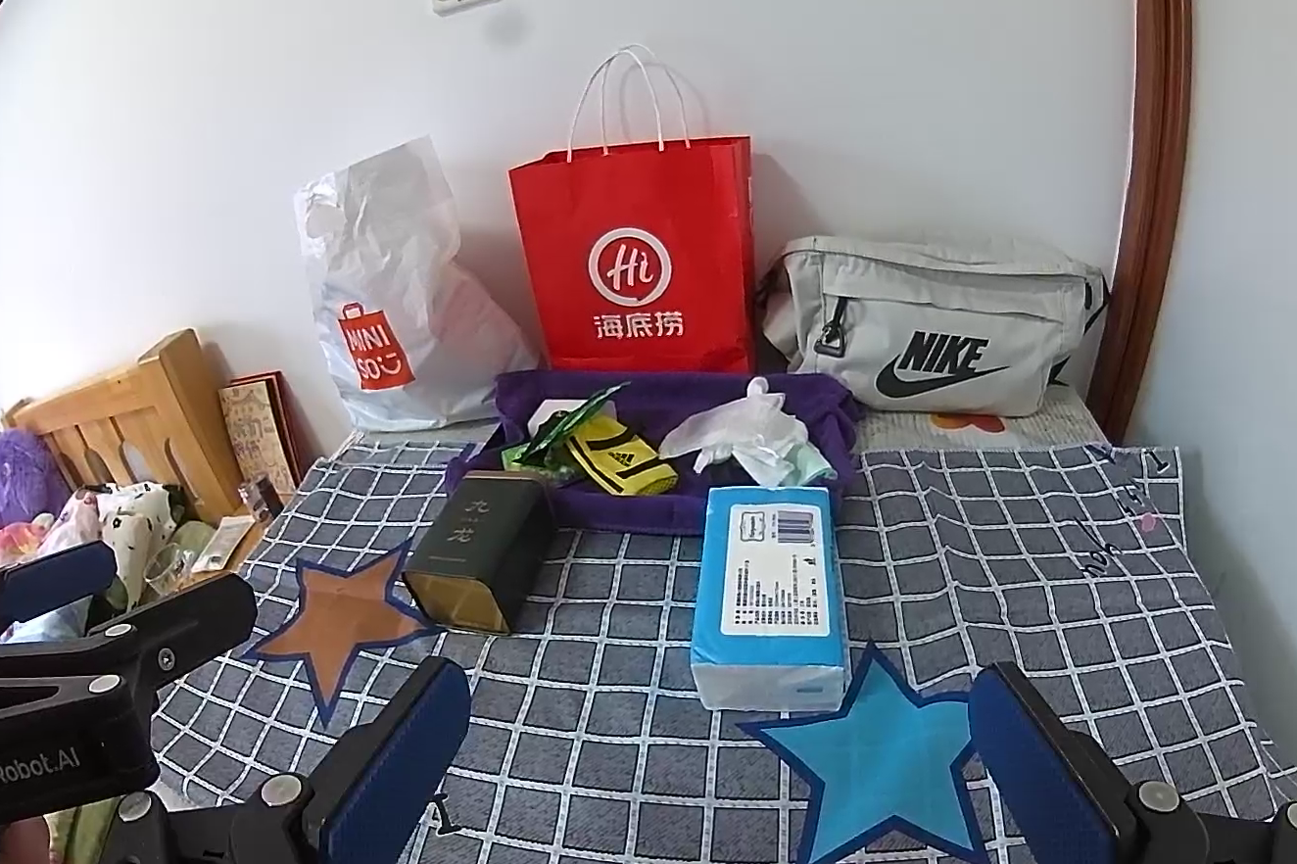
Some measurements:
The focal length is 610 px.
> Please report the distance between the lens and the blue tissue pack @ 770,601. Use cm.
The camera sees the blue tissue pack @ 770,601 at a depth of 36cm.
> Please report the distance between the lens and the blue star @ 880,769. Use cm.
The camera sees the blue star @ 880,769 at a depth of 32cm.
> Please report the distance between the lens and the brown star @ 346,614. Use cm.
The camera sees the brown star @ 346,614 at a depth of 43cm.
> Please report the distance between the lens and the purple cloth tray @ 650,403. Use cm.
The camera sees the purple cloth tray @ 650,403 at a depth of 64cm.
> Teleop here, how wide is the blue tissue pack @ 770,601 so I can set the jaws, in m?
The blue tissue pack @ 770,601 has a width of 0.09m.
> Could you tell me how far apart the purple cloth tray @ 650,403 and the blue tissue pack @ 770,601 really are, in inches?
distance from the purple cloth tray @ 650,403 to the blue tissue pack @ 770,601 is roughly 13in
